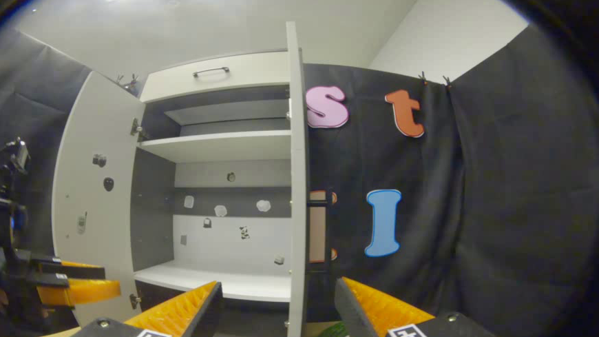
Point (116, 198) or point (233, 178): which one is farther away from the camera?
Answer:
point (233, 178)
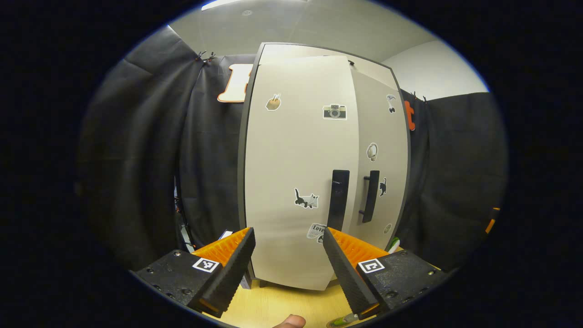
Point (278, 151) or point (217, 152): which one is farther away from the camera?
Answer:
point (217, 152)
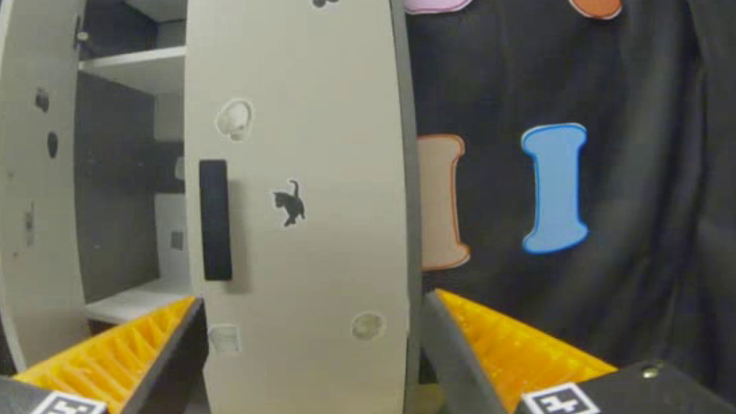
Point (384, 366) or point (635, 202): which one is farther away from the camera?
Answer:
point (635, 202)
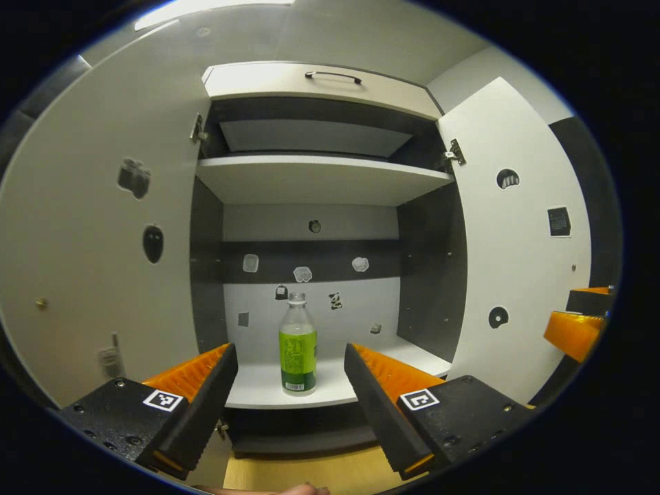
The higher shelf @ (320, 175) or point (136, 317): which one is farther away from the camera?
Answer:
the higher shelf @ (320, 175)
